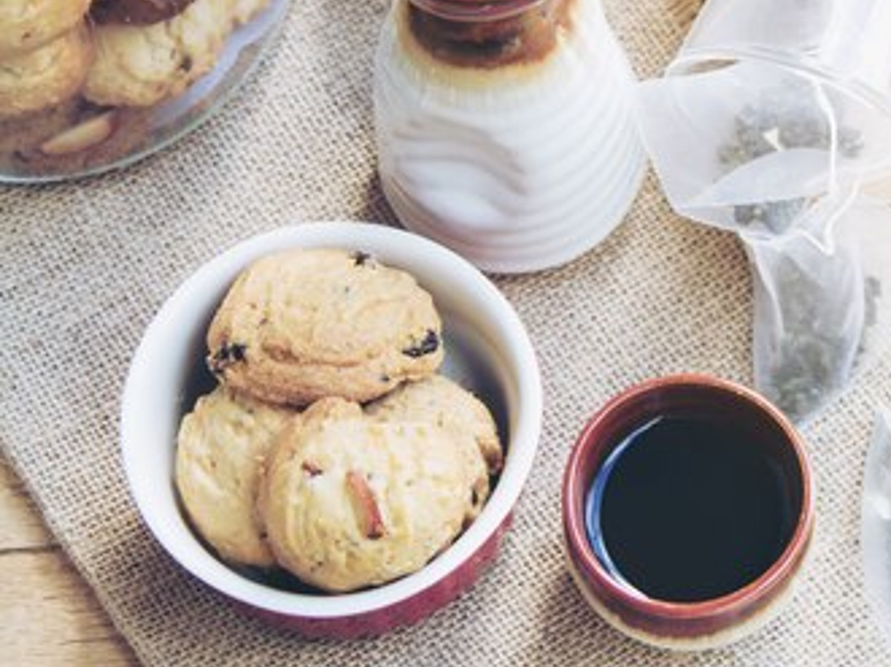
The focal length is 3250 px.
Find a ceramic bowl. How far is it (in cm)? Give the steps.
Pixel: (468, 363)
Opposite edges: (128, 471), (538, 379)
Size in the image = √((538 − 128)² + (471 − 379)²) = 420 px
Actual size ≈ 10.2 cm
Depth = focal length × actual size ÷ size in the image = 3250 × 10.2 ÷ 420 = 78.9 cm
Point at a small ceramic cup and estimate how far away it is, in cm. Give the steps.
Pixel: (714, 608)
Opposite edges: (668, 649), (703, 376)
Size in the image = √((703 − 668)² + (649 − 376)²) = 275 px
Actual size ≈ 6.6 cm
Depth = focal length × actual size ÷ size in the image = 3250 × 6.6 ÷ 275 = 78.0 cm
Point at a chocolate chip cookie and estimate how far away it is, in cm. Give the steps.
Pixel: (322, 328)
Opposite edges: (209, 333), (441, 325)
Size in the image = √((441 − 209)² + (333 − 325)²) = 232 px
Actual size ≈ 5.5 cm
Depth = focal length × actual size ÷ size in the image = 3250 × 5.5 ÷ 232 = 77.0 cm
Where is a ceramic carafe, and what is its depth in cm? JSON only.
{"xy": [492, 22], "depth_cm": 77.0}
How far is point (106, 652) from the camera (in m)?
0.82
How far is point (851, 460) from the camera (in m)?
0.83
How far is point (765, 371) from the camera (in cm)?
83.3
